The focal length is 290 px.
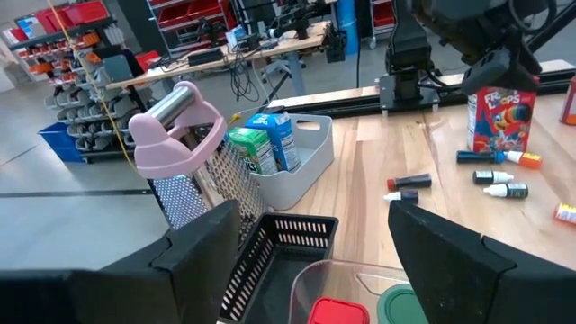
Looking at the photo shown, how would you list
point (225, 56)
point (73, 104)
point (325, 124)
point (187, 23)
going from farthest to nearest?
1. point (187, 23)
2. point (73, 104)
3. point (225, 56)
4. point (325, 124)

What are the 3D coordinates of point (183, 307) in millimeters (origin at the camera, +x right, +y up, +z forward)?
(-24, -31, 63)

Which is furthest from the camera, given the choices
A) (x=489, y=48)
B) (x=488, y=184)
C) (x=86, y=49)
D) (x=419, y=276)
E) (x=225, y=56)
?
(x=86, y=49)

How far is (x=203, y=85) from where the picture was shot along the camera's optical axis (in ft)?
13.408

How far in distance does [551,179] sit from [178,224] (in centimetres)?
50.8

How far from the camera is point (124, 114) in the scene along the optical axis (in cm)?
271.9

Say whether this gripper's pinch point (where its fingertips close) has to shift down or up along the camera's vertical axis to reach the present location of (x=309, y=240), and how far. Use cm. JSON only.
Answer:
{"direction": "down", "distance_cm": 8.6}

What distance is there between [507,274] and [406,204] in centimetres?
4.2

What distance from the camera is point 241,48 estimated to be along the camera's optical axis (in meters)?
2.111

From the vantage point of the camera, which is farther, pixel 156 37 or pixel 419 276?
pixel 156 37

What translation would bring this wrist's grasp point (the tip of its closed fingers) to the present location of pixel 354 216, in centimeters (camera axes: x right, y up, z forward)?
(8.7, -5.9, 33.3)

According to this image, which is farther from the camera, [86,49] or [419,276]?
[86,49]

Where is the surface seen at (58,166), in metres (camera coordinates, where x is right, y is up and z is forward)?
(-2.637, -0.014, 3.270)

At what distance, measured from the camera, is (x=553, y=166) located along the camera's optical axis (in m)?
0.425

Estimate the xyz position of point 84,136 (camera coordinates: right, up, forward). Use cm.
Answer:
(-207.6, 28.6, 290.4)

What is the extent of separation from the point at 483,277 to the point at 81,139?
3.670 m

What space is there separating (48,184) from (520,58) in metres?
3.795

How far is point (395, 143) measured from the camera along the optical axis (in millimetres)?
577

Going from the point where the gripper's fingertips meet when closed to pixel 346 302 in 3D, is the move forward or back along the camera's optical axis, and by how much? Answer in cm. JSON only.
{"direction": "forward", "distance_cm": 13.5}

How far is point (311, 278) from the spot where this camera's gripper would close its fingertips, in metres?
0.179

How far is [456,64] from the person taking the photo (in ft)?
9.706

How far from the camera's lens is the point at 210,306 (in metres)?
0.078

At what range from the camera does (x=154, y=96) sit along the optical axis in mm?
3292

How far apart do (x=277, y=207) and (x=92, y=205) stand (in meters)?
2.498

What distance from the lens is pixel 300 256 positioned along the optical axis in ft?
1.321

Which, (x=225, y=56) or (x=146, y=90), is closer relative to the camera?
(x=225, y=56)

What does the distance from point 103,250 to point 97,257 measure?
0.056m
